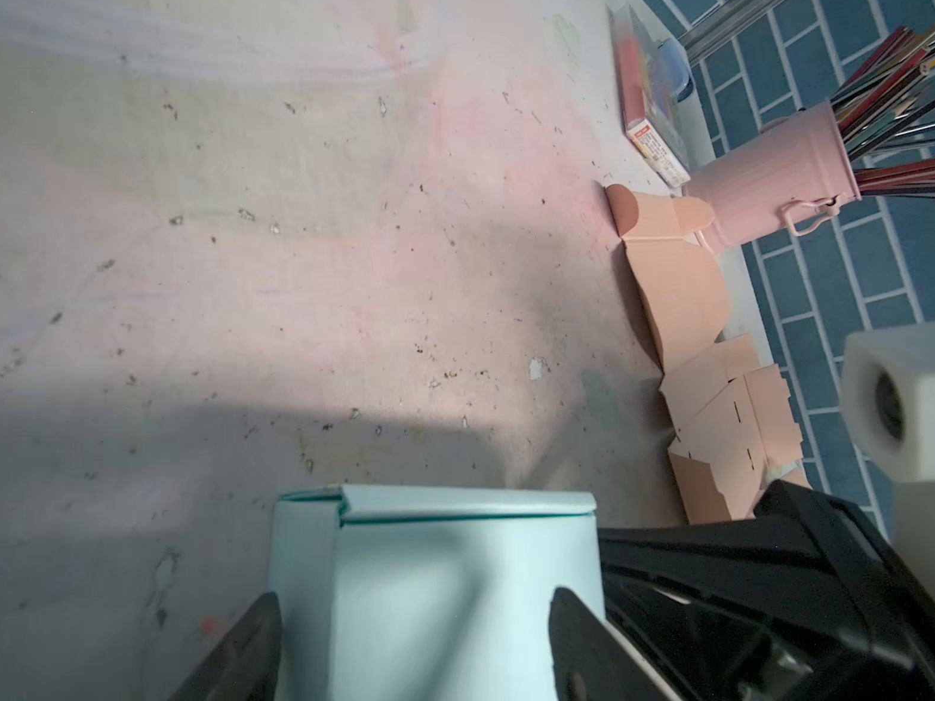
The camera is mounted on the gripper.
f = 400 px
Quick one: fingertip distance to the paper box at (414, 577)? 7 mm away.
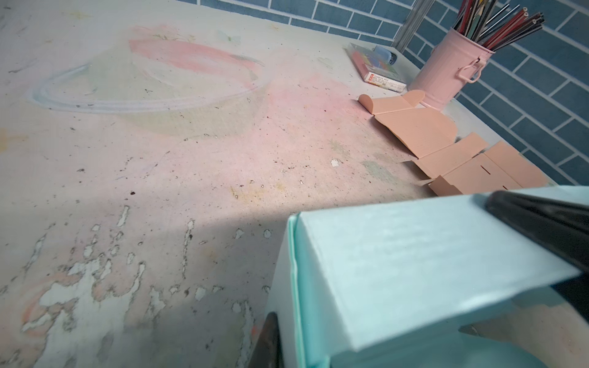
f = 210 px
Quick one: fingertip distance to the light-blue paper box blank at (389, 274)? 56 mm away.
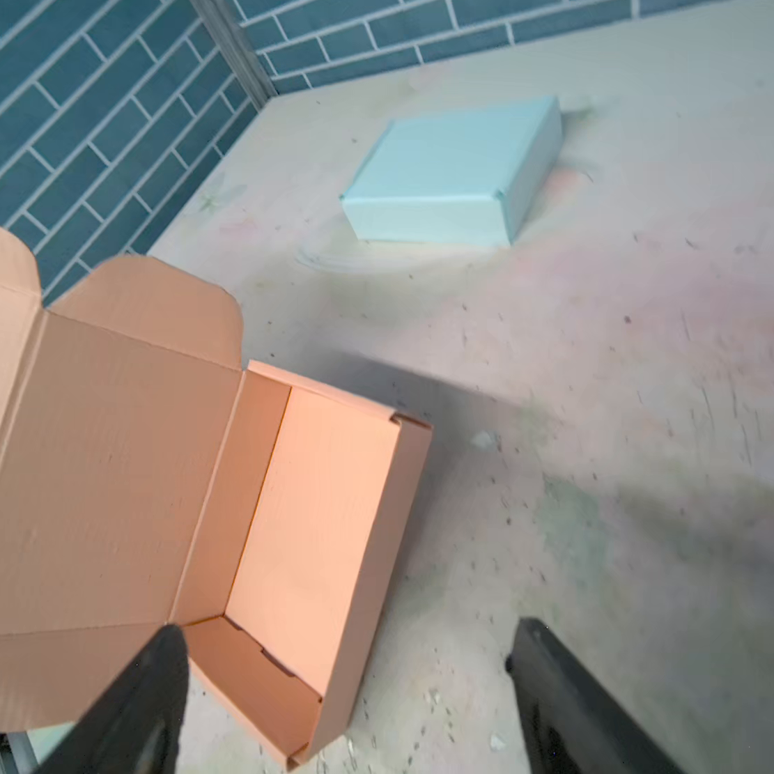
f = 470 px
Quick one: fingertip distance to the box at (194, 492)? 178 mm away.
